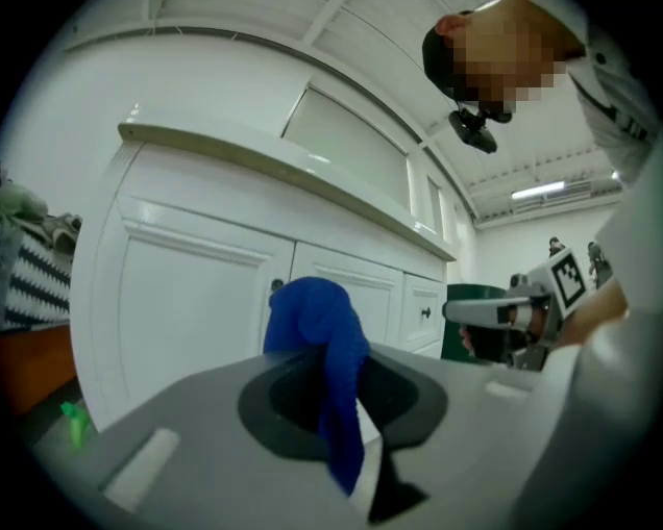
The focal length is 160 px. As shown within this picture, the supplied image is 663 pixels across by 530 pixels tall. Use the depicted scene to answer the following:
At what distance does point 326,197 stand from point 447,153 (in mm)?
3091

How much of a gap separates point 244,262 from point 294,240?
8.4 cm

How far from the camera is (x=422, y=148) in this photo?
1.821m

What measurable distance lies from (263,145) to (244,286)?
0.677 ft

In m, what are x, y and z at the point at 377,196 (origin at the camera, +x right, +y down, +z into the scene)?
(0.096, -0.144, 0.303)

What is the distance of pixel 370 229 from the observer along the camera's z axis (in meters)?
0.338

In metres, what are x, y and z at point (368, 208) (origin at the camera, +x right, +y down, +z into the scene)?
(0.075, -0.114, 0.302)

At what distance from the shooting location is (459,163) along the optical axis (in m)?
2.041

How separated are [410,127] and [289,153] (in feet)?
8.285

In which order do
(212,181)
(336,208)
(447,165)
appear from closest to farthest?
1. (212,181)
2. (336,208)
3. (447,165)

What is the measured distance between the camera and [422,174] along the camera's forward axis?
1.713 meters

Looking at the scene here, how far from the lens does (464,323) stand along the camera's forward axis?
0.472 ft

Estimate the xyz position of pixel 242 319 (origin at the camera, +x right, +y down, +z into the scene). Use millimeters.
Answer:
(-125, 76, 198)

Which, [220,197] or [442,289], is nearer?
[220,197]

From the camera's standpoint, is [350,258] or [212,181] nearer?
[212,181]

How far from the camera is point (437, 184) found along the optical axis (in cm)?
232.6

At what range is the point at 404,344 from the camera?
0.380 metres

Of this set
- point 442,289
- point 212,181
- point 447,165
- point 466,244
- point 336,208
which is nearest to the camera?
point 212,181

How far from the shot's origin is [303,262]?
0.250m

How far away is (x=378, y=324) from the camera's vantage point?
0.337 metres

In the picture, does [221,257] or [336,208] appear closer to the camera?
[221,257]

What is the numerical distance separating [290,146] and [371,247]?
0.249 meters

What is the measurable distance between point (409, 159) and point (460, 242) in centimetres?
206.3
